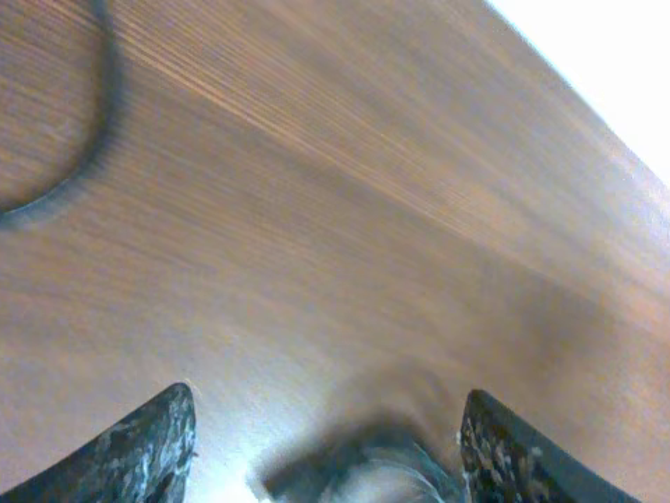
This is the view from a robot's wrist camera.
Give the depth of the spot at [207, 317] relative to the camera. Answer in inches.
=> That's 7.9 in.
what's the real distance the spot at [102, 457] to the spot at [570, 200]
Answer in inches.
=> Close to 13.5 in.
How far does the spot at [102, 457] lie from the point of view of this shot? Answer in inches.
=> It's about 2.5 in away.
Tell me if the spot at [588, 161] is beyond 20 in from the camera. Reply YES or NO.
=> NO
Which of the spot at [559, 126] and the spot at [662, 30] is the camera farther from?
=> The spot at [559, 126], I'd say.
Could you check which is nearer to the camera, the spot at [363, 164] or the spot at [570, 200]?
=> The spot at [363, 164] is closer.
Estimate the real-world distance between the spot at [363, 164] and the spot at [207, 317]. Answer in inches.
=> I'd say 4.3 in.
